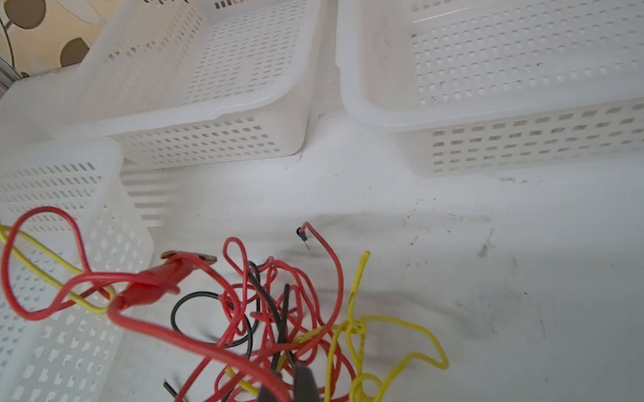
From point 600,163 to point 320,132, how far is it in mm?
215

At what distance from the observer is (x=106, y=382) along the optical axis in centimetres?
27.2

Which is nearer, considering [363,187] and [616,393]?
[616,393]

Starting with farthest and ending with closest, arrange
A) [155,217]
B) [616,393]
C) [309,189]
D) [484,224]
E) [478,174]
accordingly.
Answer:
[155,217] → [309,189] → [478,174] → [484,224] → [616,393]

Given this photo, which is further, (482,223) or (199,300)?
(199,300)

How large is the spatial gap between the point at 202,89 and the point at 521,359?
41.0 cm

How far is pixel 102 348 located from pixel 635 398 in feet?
1.076

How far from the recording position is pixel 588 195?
0.839 ft

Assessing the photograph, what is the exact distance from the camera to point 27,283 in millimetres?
347

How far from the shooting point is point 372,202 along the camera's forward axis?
0.296m

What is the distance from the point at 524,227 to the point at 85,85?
1.342 feet

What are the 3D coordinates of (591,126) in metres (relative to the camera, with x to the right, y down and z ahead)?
(0.148, -0.040, 0.212)

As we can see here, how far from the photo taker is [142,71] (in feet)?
1.329

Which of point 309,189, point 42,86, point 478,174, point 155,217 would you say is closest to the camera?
point 478,174

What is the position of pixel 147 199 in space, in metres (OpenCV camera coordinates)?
(-0.192, -0.002, 0.369)

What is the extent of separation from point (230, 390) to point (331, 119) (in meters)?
0.242

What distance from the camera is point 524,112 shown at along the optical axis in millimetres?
181

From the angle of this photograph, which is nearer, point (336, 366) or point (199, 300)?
point (336, 366)

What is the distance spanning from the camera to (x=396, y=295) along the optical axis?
0.253 m

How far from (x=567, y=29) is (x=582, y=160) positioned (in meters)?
0.141

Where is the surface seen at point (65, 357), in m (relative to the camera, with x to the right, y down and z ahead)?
(-0.164, 0.094, 0.213)

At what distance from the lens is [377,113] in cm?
20.0

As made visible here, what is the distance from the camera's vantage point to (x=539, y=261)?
242mm
